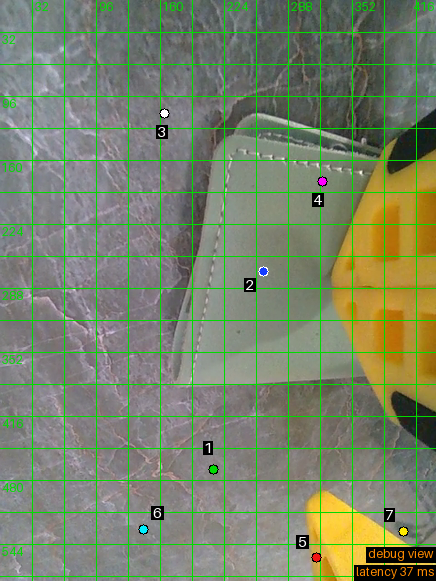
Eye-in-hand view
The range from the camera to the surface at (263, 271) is 9.0 centimetres.
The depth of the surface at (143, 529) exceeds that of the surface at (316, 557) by 2.6 centimetres.
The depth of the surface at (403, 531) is 28.4 centimetres.
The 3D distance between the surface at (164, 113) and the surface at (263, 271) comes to 4.4 centimetres.
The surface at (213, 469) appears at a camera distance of 16.8 centimetres.
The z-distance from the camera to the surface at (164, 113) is 7.9 centimetres.
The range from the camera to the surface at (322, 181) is 8.2 centimetres.
